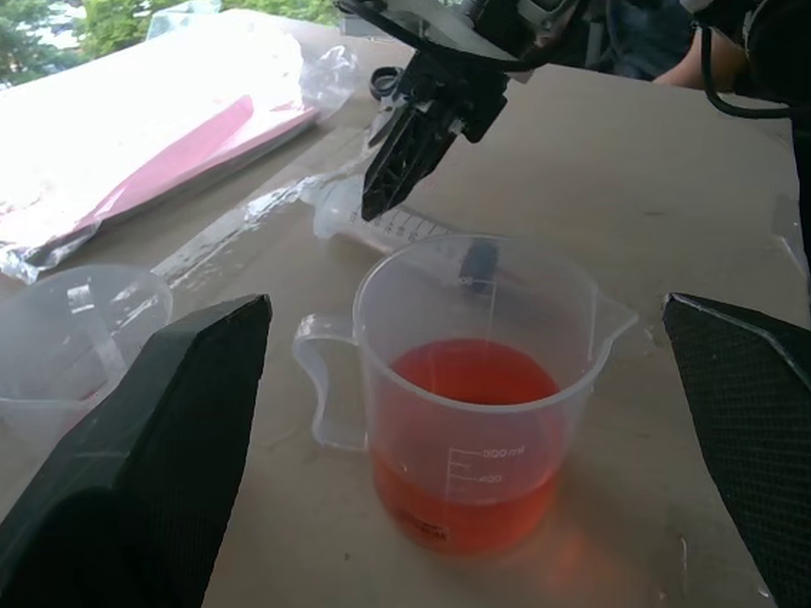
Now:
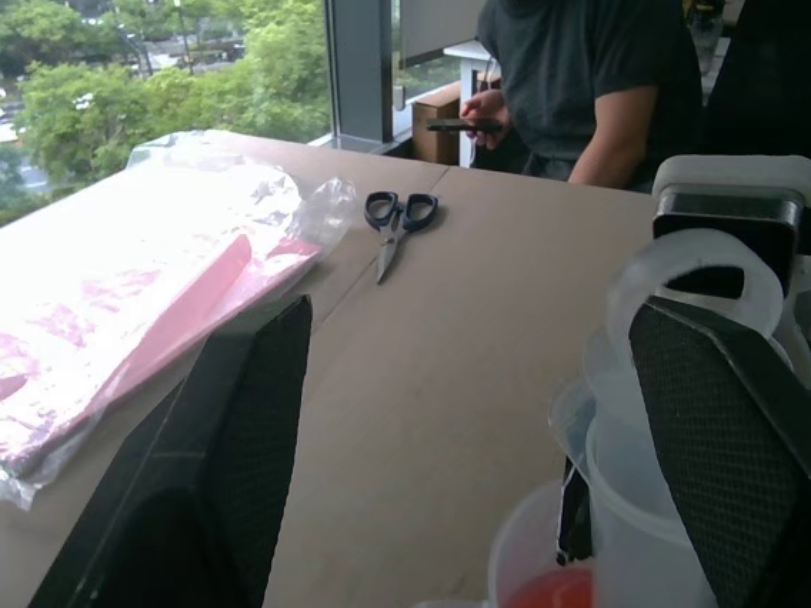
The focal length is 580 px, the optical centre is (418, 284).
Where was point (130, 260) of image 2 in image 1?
[144, 112]
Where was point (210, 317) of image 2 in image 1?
[206, 158]
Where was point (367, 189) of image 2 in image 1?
[373, 62]
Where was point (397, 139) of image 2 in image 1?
hidden
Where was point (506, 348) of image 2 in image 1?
[477, 199]
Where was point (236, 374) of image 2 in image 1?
on the gripper
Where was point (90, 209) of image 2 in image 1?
[115, 72]
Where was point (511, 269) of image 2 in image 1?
[502, 136]
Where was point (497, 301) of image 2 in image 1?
[480, 162]
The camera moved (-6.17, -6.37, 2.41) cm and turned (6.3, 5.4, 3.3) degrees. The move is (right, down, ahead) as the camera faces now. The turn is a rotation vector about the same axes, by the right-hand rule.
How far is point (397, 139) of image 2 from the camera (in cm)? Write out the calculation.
Match in image 1: hidden, so can't triangulate
Estimated depth ~ 119.2 cm
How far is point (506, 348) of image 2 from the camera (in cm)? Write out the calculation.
Match in image 1: (477, 199)
Lens distortion: small
Corrected for the turn = (477, 199) rotated by (-6.3, -5.4, -3.3) degrees = (419, 262)
Parallax in x = 419 - 506 = -87 px
Pixels from centre = 419 - 418 = 1 px
Depth = (focal length * move right - pixels from centre * move ahead) / parallax = (580 * (-6.17) - 1 * 2.41) / (-87) = (-3578.6 - 2.41) / (-87) = -3581.01 / (-87) = 41.2 cm
